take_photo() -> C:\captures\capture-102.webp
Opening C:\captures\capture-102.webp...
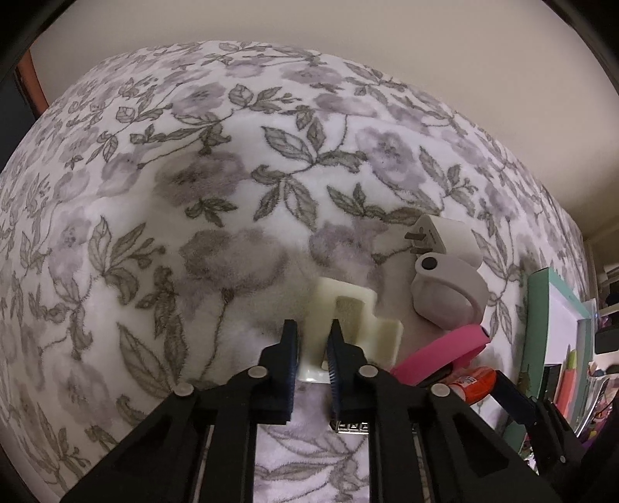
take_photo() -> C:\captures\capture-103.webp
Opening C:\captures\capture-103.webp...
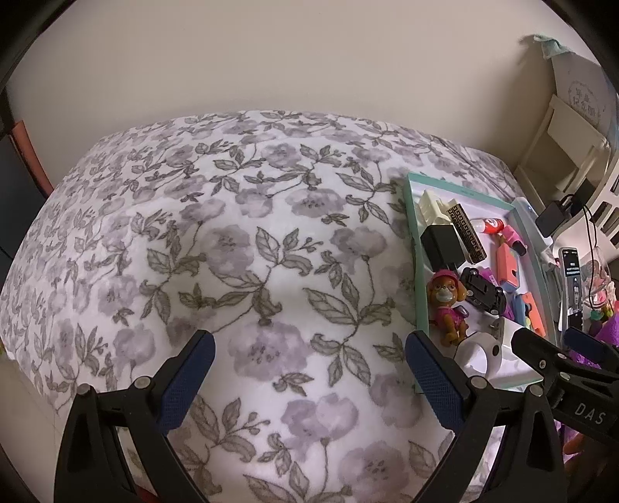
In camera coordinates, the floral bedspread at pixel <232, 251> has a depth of 26.4 centimetres.
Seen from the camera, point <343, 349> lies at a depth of 21.2 centimetres.
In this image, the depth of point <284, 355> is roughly 20.8 centimetres.
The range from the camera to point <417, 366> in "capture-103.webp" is 9.7 centimetres.
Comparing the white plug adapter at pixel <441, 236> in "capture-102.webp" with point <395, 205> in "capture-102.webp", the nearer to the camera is the white plug adapter at pixel <441, 236> in "capture-102.webp".
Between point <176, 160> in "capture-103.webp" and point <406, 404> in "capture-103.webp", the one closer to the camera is point <406, 404> in "capture-103.webp".
